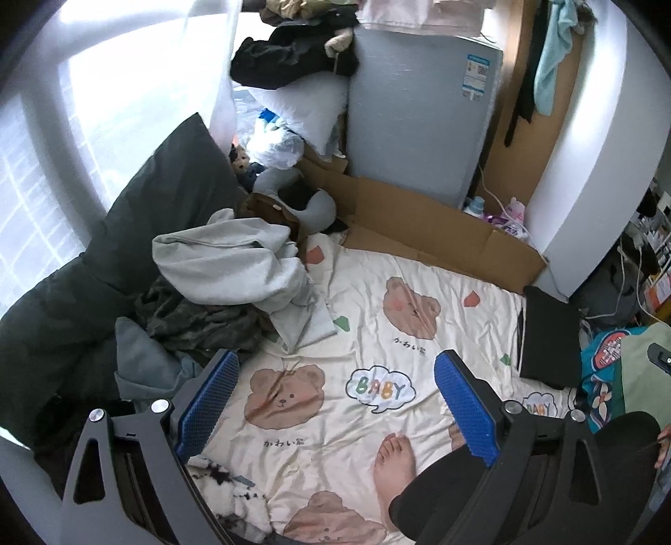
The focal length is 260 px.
<question>How far apart, point to point, are the grey hoodie located at 235,263 and point 502,345 in mm? A rough figure will do. Number only.</question>
<answer>817</answer>
<question>what is distance of the grey hoodie located at 235,263 to the camera
Measure in mm. A rough figure will do. Number only.</question>
<answer>606</answer>
<question>How far is point 255,165 beyond point 276,239 as seen from the camera in mm? A rough figure will do. Number only.</question>
<answer>140</answer>
<question>Please estimate how far point 407,428 lies from point 276,239. Measure in mm. A rough figure will do. Number only.</question>
<answer>607</answer>
<question>I'd like to know the distance between point 352,303 and point 255,165. Measure in mm. A rough figure will do. Number only.</question>
<answer>601</answer>
<question>For this photo, is point 407,428 or point 352,303 closer to the camera?</question>
<answer>point 407,428</answer>
<question>How far is point 503,128 from me, looking through this camera in mm? A rough figure will do. Number only.</question>
<answer>677</answer>
<question>Give me the direct distance from point 503,128 to point 292,315. Measure in mm. A rough figure will do. Number only.</question>
<answer>989</answer>
